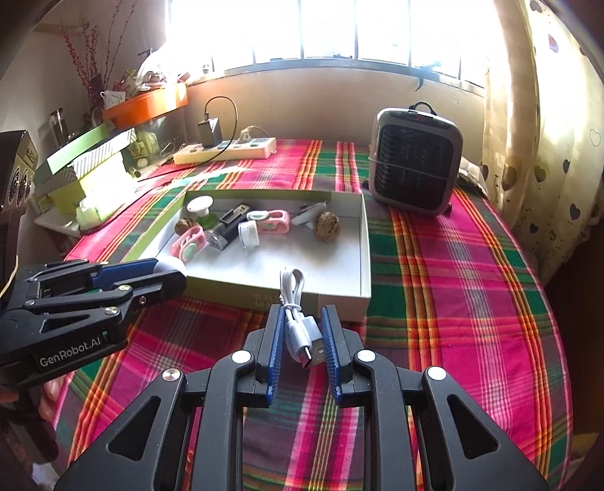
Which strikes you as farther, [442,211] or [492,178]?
[492,178]

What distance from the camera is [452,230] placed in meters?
0.264

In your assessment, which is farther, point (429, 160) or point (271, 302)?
point (429, 160)

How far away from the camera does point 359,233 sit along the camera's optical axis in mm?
257

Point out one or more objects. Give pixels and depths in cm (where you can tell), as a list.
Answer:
- curtain (547,150)
- power strip (229,152): 45.5 cm
- orange tray (147,103): 41.2 cm
- grey fan heater (415,162): 24.0 cm
- coiled white USB cable (298,320)

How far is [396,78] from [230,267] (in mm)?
579

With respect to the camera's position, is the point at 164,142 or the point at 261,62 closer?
the point at 261,62

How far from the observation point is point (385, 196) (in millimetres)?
289

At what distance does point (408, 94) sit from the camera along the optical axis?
0.439 meters

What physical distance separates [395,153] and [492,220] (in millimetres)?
212

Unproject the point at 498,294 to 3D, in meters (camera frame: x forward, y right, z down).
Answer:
(0.183, 0.216, 0.045)

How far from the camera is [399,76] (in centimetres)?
41.5

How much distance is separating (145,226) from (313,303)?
297 mm

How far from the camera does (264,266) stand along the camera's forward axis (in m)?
0.232

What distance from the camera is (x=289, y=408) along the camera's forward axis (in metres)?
0.135

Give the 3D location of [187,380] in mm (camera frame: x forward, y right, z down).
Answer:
(68, -41, 46)

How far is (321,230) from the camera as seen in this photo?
237 mm

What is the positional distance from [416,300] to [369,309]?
0.049m
